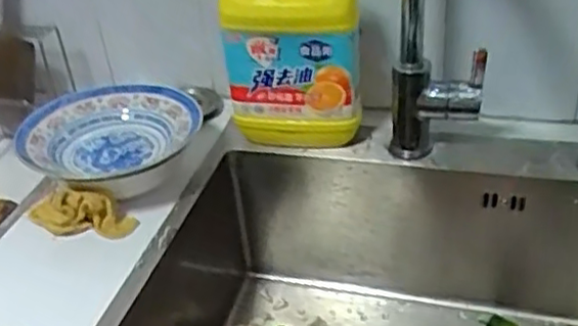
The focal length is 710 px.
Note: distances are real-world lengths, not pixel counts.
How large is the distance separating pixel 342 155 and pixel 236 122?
0.123 meters

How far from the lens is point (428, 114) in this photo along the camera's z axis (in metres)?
0.750

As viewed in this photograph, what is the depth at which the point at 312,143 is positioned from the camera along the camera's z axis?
78.6 centimetres

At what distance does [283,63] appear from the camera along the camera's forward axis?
0.737 metres

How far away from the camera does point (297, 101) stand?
0.761m

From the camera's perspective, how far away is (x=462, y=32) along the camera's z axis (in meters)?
0.862

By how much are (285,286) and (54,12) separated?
454 millimetres

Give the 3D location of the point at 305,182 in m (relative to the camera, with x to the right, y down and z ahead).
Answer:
(0.019, 0.022, 0.821)

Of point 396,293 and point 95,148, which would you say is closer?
point 95,148

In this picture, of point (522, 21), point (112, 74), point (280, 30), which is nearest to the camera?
point (280, 30)

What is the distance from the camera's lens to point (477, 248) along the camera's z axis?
81.1cm

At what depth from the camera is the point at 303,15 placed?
70.1 centimetres

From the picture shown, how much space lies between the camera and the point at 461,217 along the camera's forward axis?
79.1cm

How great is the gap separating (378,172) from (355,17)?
172 mm

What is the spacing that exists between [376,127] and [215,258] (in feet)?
0.851

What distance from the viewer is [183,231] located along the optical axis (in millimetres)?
894

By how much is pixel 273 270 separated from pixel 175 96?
0.256m

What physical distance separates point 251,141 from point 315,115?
0.085 meters

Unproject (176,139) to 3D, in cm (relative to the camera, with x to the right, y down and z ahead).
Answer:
(-11.9, -2.5, 75.2)

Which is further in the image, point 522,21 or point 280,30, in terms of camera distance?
point 522,21

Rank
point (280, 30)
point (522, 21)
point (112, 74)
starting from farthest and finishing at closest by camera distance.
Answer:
point (112, 74), point (522, 21), point (280, 30)

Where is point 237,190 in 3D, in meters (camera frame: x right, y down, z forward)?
(-0.061, 0.033, 0.851)
